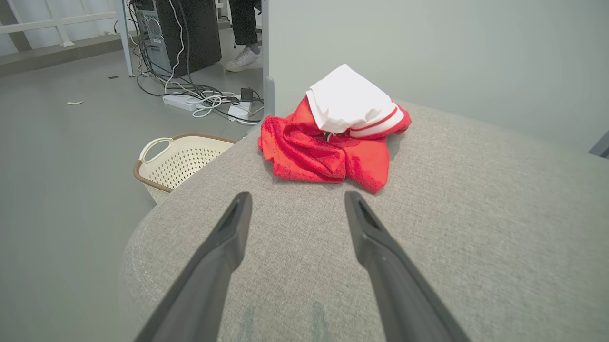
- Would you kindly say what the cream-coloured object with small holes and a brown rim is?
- A plastic basket
- Find the depth of the spot at pixel (306, 329). Spell it out.
- six inches
- If I'm looking through this camera, how far away is the spot at pixel (203, 183)? Spell it out.
- ten inches
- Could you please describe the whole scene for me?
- A crumpled red and white cloth lies on a grey padded surface, with two dark gripper fingers in the foreground. On the floor to the left there is a cream basket, and behind it are tangled cables beside a black, boxy device. Part of a person in dark trousers and light shoes can be seen at the top.
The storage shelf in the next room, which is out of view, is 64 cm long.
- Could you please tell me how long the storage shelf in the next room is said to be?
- The storage shelf in the next room is said to be 64 cm long.
- camera to the garment seen at (333, 138) distance pls
Spell it out.
- nine inches
- Tell me the distance from the camera to the spot at pixel (483, 17). Spell it out.
- twenty inches
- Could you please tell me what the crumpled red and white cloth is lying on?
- The red and white cloth is lying on a grey, fabric-covered surface.
